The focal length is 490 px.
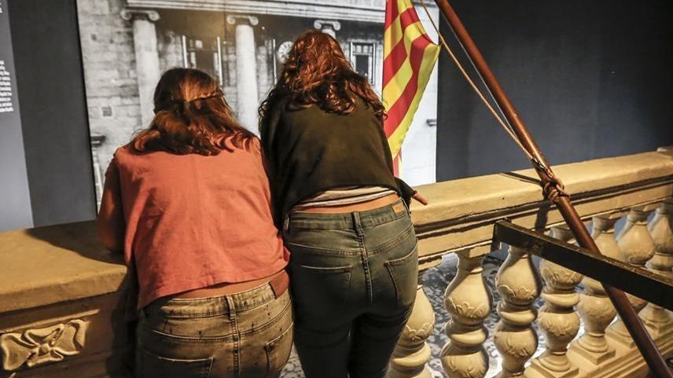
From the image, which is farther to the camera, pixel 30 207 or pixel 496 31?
pixel 496 31

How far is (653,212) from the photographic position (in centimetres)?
325

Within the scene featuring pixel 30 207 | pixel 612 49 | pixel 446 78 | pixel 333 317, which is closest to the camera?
pixel 333 317

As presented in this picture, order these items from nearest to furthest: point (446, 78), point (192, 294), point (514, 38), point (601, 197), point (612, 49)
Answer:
point (192, 294)
point (601, 197)
point (612, 49)
point (514, 38)
point (446, 78)

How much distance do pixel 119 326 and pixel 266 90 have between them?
345 centimetres

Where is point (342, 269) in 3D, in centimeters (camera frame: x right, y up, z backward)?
(2, -19, -115)

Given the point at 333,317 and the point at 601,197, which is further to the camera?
the point at 601,197

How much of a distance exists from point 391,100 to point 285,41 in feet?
7.77

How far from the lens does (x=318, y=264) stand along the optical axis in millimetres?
1154

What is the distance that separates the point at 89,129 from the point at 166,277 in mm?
3069

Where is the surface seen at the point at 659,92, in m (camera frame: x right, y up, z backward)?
(2.41, 0.72, -3.48)

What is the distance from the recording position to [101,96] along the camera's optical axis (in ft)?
11.9

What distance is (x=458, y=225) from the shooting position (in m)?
1.54

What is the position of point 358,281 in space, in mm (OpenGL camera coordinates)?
(53, -220, -1164)

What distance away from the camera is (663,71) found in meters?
3.44

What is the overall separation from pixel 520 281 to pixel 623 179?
640mm

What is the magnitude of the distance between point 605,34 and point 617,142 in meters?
0.90

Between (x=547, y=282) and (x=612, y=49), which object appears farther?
(x=612, y=49)

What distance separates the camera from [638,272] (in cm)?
116

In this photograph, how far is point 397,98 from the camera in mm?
2379

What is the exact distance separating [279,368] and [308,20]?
4042 millimetres

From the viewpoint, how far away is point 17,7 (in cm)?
318

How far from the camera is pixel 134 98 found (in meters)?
3.77
